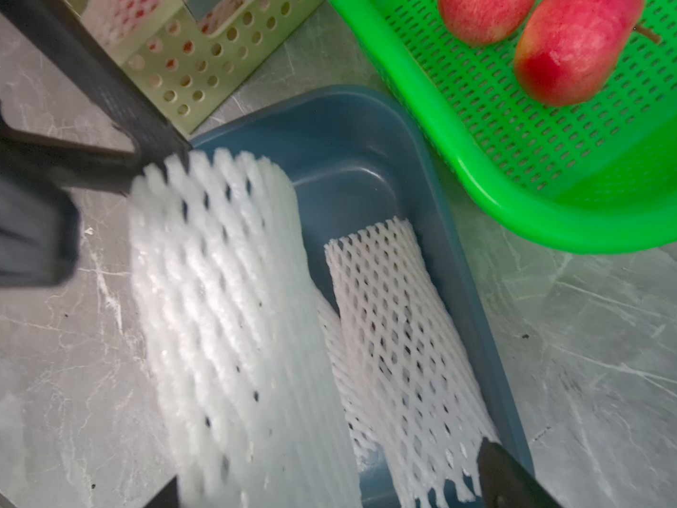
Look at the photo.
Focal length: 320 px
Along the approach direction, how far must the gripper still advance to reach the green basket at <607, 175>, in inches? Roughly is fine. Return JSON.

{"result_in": 6}

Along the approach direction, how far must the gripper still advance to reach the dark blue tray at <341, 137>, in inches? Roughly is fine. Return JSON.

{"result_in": 7}

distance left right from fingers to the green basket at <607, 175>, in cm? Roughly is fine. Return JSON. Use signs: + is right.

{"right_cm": 16}

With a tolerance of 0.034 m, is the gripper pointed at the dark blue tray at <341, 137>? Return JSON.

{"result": false}

